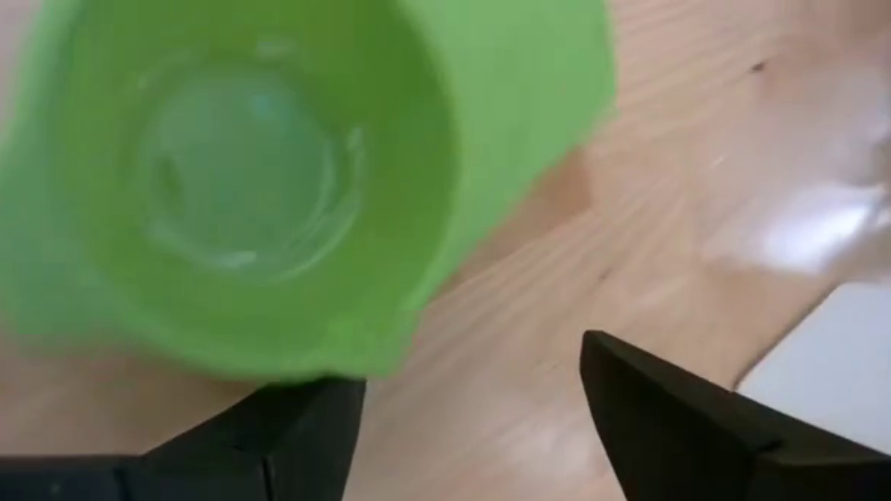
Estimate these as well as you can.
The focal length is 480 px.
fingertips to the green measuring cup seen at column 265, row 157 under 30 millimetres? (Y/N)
N
